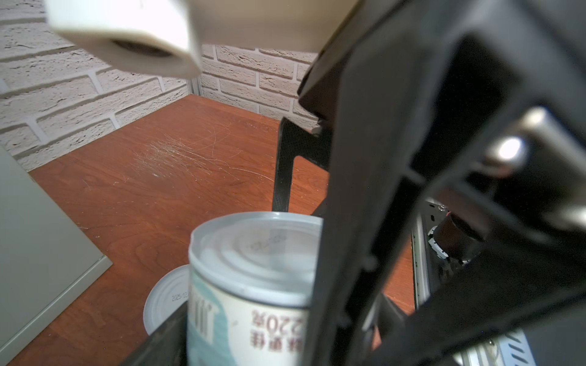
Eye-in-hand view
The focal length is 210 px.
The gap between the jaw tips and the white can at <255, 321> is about 4.4 cm.
